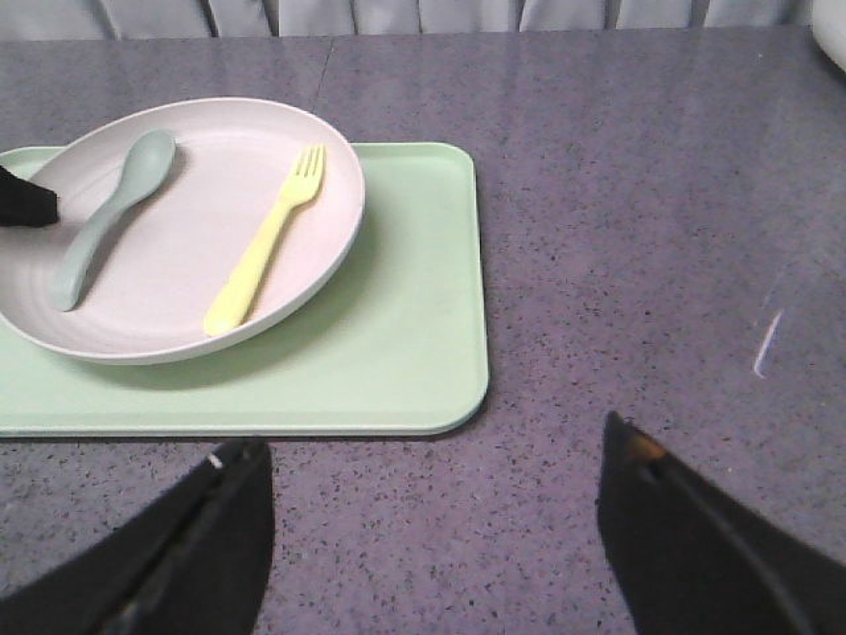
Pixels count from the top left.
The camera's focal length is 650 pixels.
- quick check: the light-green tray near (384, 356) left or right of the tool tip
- Hmm, left.
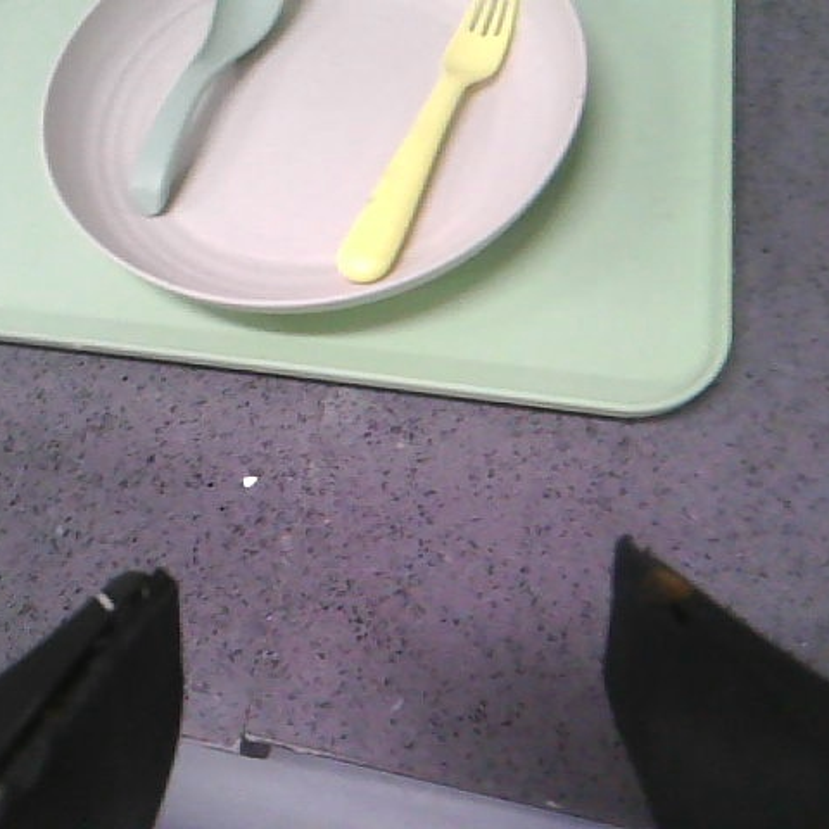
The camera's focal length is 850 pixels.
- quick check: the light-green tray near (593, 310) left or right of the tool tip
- Hmm, right.
